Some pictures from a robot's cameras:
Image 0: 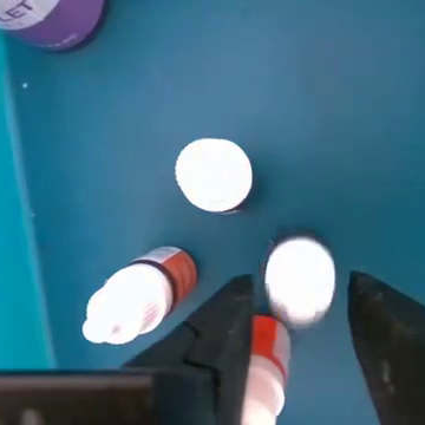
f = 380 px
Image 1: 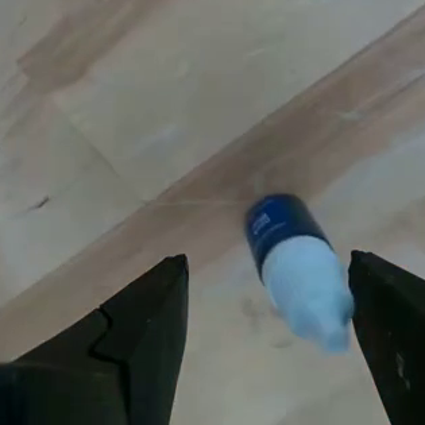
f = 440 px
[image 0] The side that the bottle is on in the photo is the left.
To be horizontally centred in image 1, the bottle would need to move left.
